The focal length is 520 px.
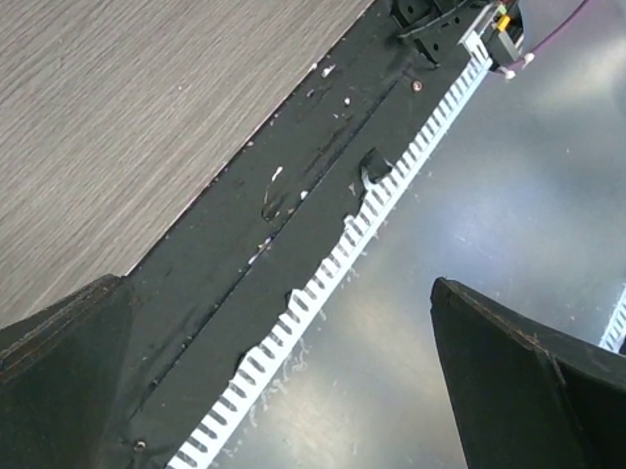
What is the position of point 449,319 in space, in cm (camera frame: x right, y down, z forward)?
(3.5, 2.2, 13.6)

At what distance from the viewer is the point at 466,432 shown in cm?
12.4

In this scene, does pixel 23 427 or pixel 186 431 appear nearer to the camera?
pixel 23 427

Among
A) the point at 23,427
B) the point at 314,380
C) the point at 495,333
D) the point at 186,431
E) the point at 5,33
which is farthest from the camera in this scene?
the point at 314,380

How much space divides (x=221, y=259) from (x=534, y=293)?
350 mm

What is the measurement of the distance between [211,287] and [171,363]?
0.06m

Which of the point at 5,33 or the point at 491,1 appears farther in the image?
the point at 491,1

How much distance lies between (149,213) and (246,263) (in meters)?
0.08

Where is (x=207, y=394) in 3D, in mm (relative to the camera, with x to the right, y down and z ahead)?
(-72, 108, 349)

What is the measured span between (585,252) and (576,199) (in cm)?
6.3

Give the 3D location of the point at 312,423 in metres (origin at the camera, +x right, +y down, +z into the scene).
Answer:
(-0.001, 0.144, 0.395)

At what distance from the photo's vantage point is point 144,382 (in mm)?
325

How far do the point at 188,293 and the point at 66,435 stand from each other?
0.24 meters

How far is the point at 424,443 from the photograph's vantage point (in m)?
0.46

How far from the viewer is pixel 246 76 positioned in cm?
36.2

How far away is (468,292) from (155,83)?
26.7cm

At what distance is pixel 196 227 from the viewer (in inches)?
13.52

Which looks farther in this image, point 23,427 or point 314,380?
point 314,380

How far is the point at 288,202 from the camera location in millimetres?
382

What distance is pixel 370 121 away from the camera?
42.0 cm

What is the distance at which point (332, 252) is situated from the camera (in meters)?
0.40

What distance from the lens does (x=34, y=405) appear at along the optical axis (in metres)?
0.09

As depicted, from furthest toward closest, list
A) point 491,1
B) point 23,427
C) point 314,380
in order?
point 491,1
point 314,380
point 23,427
